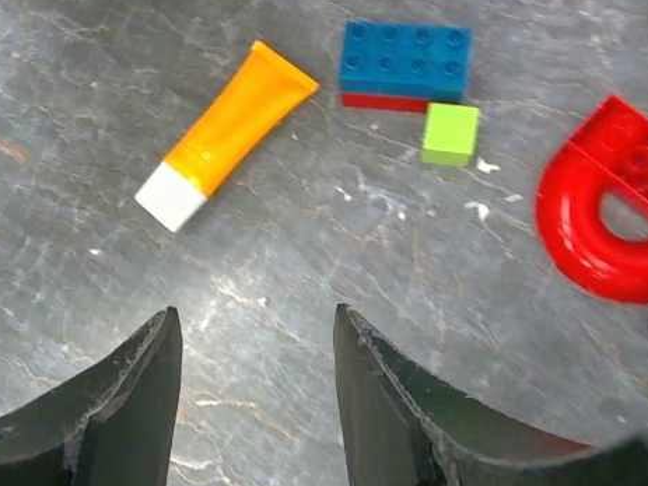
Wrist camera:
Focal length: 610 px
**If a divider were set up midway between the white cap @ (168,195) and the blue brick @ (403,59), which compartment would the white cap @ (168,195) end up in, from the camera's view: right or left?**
left

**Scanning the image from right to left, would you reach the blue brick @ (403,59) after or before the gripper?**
before

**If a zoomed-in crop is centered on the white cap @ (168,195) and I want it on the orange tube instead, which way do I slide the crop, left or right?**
right

